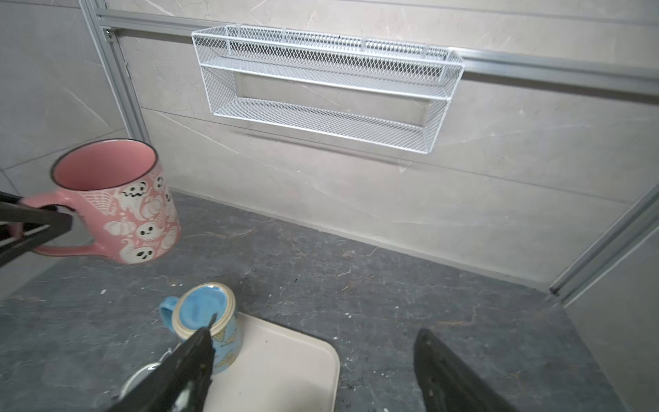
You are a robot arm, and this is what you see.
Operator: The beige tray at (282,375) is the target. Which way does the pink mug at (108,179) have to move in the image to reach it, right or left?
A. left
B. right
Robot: B
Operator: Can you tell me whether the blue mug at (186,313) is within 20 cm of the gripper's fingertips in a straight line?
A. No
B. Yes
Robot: A
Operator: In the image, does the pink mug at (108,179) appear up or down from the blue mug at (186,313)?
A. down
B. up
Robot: B
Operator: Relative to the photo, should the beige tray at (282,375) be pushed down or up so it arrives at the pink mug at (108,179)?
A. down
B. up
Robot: B
